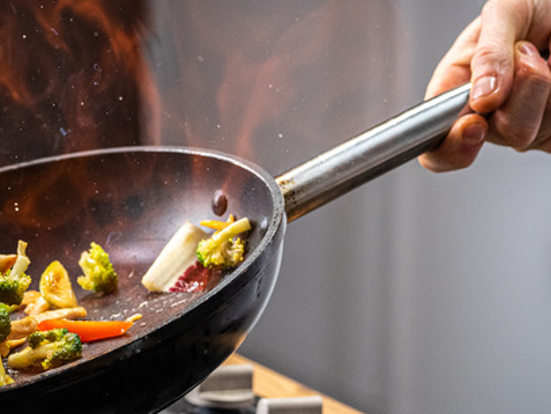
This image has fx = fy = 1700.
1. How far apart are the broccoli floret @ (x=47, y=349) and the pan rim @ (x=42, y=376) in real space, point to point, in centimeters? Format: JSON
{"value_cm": 10.8}
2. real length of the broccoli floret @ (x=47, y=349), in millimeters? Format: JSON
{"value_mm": 37}
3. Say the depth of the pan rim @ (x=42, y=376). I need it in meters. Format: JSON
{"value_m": 0.737}
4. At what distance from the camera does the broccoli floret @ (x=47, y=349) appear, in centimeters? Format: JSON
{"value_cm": 84.5}
